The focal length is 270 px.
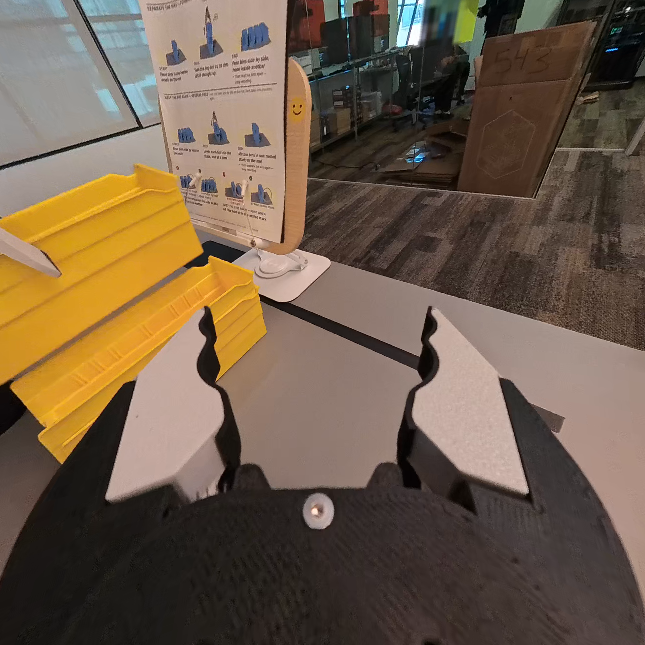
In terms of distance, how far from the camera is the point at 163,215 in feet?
1.042

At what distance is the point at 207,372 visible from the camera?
9.4 centimetres

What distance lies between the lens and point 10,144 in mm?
2010

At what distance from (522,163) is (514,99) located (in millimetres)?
424

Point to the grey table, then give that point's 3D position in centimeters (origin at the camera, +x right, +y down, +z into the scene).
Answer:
[314,401], at (-1.1, 11.0, 37.7)

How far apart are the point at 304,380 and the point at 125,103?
3383 mm

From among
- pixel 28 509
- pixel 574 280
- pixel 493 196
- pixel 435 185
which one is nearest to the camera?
pixel 28 509

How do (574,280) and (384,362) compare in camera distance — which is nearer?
(384,362)

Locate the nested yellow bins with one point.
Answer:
[146, 345]

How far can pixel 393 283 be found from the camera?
0.530 metres

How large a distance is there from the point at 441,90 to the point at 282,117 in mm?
5264

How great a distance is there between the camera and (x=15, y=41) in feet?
6.188

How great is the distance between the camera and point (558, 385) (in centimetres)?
34.9

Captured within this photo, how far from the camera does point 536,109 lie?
1799mm

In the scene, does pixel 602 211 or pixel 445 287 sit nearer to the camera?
pixel 445 287

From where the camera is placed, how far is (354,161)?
3.445 metres

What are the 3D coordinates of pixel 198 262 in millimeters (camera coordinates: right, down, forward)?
(-314, -151, 685)

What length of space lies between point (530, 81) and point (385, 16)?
3.625 m

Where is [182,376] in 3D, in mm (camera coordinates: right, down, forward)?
(-44, 17, 85)
